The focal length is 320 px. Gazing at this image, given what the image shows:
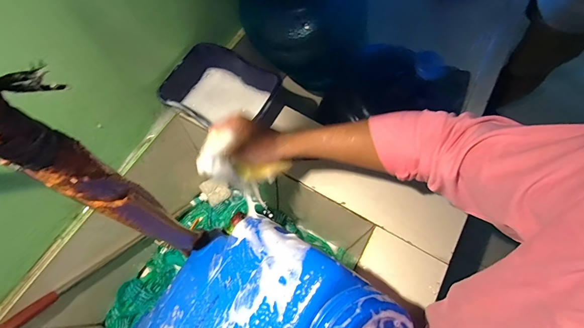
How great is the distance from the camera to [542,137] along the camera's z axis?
0.959 ft

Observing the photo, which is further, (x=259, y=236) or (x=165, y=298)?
(x=165, y=298)

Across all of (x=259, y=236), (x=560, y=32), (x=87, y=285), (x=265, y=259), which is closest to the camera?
(x=265, y=259)

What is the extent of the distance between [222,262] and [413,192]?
0.368 metres

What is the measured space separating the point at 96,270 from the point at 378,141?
0.644 metres

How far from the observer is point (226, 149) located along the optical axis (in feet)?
1.480

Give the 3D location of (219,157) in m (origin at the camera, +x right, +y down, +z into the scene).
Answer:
(-0.103, -0.010, 0.462)

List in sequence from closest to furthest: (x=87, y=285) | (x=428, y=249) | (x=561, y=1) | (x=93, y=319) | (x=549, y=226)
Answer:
(x=549, y=226) → (x=428, y=249) → (x=87, y=285) → (x=93, y=319) → (x=561, y=1)

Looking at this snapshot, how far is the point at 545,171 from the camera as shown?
260 millimetres

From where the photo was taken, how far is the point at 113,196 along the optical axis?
0.260 metres

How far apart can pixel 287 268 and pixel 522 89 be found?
1414mm

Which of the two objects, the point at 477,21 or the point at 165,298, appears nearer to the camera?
the point at 165,298

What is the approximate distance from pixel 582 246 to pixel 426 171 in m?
0.198

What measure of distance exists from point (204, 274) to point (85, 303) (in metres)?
0.558

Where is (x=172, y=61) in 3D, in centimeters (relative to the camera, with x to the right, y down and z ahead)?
(-22.8, -19.6, 61.9)

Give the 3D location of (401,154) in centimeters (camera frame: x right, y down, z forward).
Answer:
(13.8, -1.2, 40.9)

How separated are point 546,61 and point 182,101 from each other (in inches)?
49.87

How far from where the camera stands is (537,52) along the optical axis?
1.157 m

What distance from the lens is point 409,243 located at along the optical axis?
0.591 metres

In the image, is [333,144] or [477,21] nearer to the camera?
[333,144]

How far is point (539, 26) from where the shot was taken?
3.595 ft

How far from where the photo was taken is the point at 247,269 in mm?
399

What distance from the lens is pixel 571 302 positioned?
0.212 m
